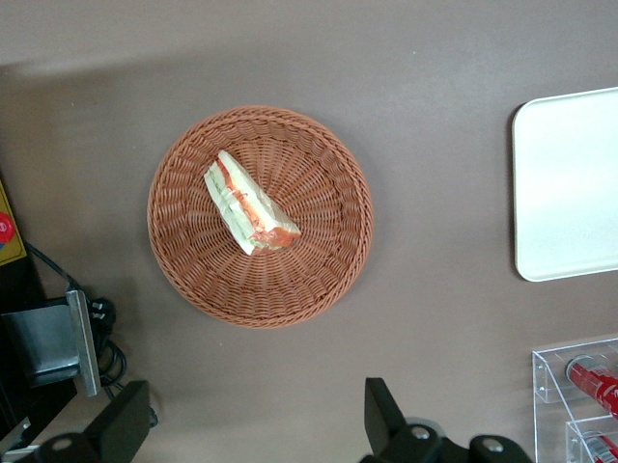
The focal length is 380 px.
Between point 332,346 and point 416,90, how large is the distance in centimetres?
39.8

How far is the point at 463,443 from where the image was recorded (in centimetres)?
63.5

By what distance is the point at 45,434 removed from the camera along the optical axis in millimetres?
613

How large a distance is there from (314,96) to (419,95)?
0.14 metres

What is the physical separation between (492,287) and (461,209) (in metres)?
0.14

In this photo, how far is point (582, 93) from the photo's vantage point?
514mm

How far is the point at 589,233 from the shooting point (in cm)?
55.8

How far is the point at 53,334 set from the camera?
51.0 centimetres

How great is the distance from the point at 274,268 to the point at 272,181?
127 mm

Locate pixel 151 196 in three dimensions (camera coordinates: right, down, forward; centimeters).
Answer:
(-20.5, -5.1, 47.7)

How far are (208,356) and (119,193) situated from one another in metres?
0.28

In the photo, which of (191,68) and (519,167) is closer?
(191,68)

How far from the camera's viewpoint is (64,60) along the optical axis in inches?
19.21

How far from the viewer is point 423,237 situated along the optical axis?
1.821ft

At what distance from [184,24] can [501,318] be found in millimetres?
625

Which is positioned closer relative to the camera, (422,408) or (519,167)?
(519,167)

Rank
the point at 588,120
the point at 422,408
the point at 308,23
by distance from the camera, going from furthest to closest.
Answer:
the point at 422,408 → the point at 588,120 → the point at 308,23

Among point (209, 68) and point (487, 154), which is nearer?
point (209, 68)

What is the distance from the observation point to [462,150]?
529 mm

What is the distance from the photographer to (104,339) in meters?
0.55

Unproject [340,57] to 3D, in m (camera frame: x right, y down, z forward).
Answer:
(0.038, -0.238, 0.496)

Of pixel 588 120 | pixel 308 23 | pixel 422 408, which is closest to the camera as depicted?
pixel 308 23

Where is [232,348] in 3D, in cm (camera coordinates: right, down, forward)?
(-12.4, 17.6, 58.6)
